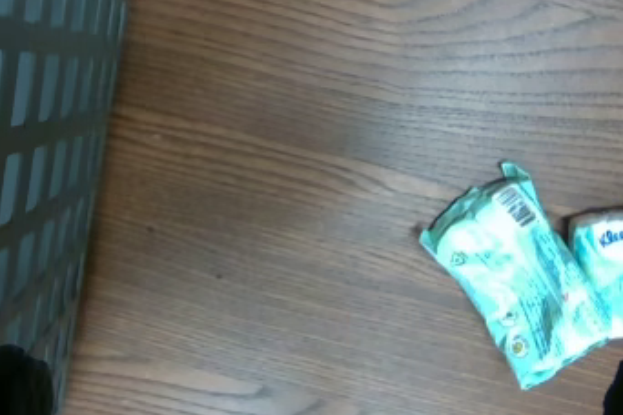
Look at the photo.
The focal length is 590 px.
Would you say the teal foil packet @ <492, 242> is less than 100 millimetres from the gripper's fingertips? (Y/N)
N
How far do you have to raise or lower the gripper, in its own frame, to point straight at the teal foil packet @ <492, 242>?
122 millimetres down
